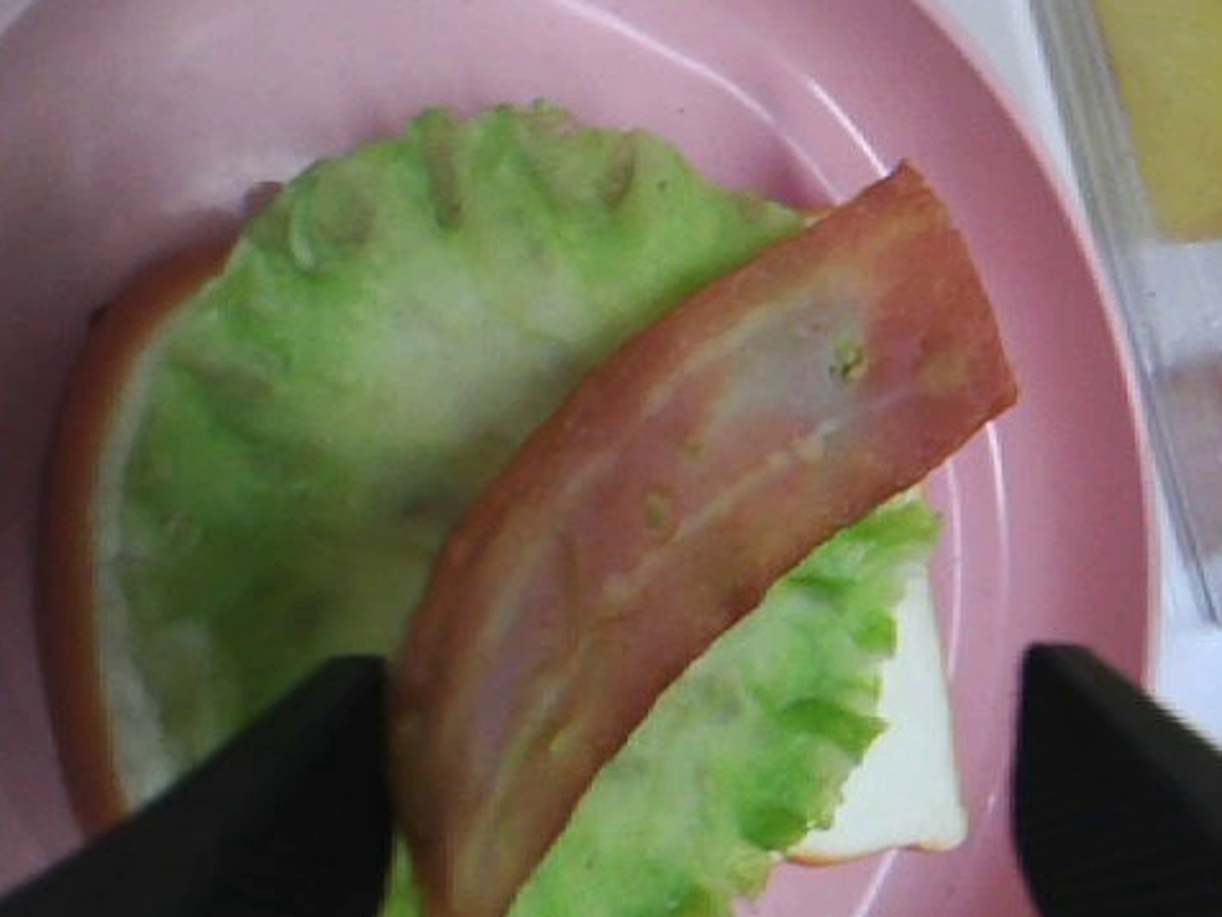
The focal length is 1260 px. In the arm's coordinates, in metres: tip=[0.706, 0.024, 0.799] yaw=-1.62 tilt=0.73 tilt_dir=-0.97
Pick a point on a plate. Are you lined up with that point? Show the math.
Plate: pixel (252, 14)
Spot straight below the gripper: (582, 705)
Offset right in the picture ≈ -0.025 m
Offset up in the picture ≈ 0.083 m
Picture right, in the arm's axes = (cos(yaw), sin(yaw)) = (cos(-1.62), sin(-1.62)) = (-0.049, -0.999)
Picture up, in the arm's axes = (-sin(yaw), cos(yaw)) = (0.999, -0.049)
Move = offset right × picture right + offset up × picture up = -0.025 × (-0.049, -0.999) + 0.083 × (0.999, -0.049) = (0.084, 0.021) m
Target = tip + move = (0.706, 0.024) + (0.084, 0.021) = (0.790, 0.045) m
Length of the move = √(0.084² + 0.021²) = 0.087 m
Lined up (within 0.02 m)? 0.087 ≥ 0.02, so no
